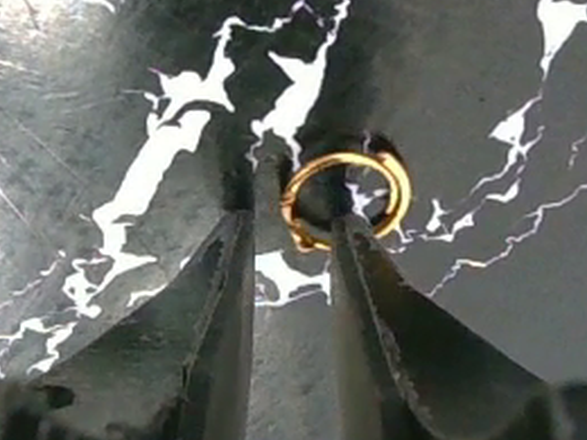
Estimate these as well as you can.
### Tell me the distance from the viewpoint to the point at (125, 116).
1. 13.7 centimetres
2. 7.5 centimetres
1

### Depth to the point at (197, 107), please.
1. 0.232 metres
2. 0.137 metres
2

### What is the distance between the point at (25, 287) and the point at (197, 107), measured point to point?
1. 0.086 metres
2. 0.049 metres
2

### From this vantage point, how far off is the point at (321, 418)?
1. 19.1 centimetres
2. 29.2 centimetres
1

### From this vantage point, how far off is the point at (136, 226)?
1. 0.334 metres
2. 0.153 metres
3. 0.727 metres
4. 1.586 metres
2

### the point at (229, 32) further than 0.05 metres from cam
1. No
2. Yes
2

